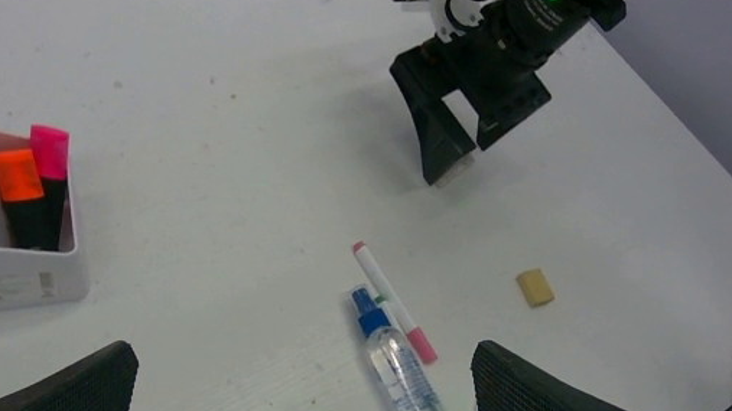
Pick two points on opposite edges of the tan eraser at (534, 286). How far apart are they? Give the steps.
Real size ≈ 3.5 cm
Opposite edges: (527, 271), (543, 304)
Size in pixels = √((543 - 527)² + (304 - 271)²) = 37 px
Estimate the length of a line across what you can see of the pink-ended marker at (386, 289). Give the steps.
Real size ≈ 12.3 cm
Opposite edges: (356, 243), (433, 362)
Size in pixels = √((433 - 356)² + (362 - 243)²) = 142 px
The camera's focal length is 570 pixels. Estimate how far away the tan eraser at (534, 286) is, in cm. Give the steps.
Distance = focal length × real size / size in pixels = 570 × 3.5 / 37 = 53.9 cm
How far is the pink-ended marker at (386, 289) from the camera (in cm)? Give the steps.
Distance = focal length × real size / size in pixels = 570 × 12.3 / 142 = 49.4 cm
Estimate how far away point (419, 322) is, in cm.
48.9
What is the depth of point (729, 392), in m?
0.532
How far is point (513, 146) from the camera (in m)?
0.616
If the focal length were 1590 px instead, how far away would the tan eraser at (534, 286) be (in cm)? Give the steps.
Distance = focal length × real size / size in pixels = 1590 × 3.5 / 37 = 150.4 cm
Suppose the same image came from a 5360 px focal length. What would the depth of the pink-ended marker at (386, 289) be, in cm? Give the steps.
Distance = focal length × real size / size in pixels = 5360 × 12.3 / 142 = 464.3 cm
